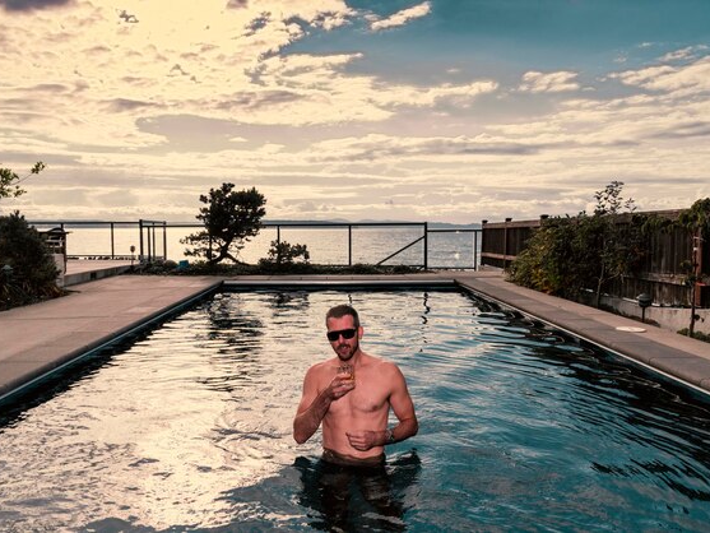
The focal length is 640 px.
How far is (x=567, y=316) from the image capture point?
41.9 feet

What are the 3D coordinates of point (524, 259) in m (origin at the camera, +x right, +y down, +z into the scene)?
(4.91, -0.20, 18.74)

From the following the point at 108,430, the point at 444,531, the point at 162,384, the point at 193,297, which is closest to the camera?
the point at 444,531

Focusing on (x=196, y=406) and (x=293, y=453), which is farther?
(x=196, y=406)

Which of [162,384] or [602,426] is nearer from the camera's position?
[602,426]

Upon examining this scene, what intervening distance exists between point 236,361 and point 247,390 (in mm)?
1653

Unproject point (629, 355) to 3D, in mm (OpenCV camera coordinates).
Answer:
(3926, 1270, 9302)

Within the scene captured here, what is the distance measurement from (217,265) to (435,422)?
17183mm

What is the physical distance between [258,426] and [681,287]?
8848 mm

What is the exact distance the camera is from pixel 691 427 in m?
6.62

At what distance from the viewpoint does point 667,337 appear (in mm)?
10454

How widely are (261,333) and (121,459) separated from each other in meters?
6.40

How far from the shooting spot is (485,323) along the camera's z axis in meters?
13.3

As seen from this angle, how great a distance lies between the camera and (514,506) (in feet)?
16.3

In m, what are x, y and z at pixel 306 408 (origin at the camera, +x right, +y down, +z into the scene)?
(-0.36, 1.06, 4.78)

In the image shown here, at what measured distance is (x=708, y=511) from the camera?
15.7ft

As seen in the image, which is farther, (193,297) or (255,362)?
(193,297)

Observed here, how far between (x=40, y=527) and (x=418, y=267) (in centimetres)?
2065

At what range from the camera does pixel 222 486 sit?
211 inches

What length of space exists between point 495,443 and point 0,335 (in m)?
8.18

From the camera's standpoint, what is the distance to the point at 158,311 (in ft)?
43.6

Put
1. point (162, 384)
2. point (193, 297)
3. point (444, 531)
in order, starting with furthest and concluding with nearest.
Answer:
point (193, 297) > point (162, 384) > point (444, 531)

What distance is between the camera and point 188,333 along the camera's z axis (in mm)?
12128
